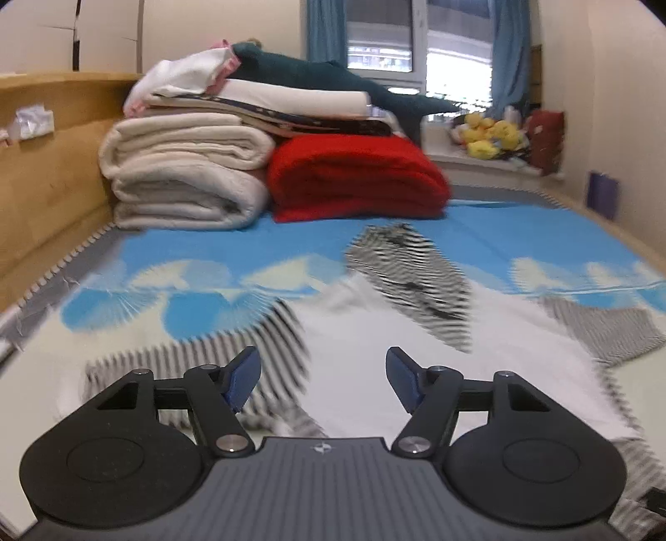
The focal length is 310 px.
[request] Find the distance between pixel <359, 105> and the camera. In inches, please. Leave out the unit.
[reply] 33.6
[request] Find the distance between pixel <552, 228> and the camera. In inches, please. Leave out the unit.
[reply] 36.1
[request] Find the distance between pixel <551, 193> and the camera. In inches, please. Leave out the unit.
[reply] 51.1
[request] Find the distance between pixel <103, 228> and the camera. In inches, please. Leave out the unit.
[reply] 34.4
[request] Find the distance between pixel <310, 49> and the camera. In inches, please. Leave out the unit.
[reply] 59.9
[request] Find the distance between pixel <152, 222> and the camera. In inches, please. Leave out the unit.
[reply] 34.6
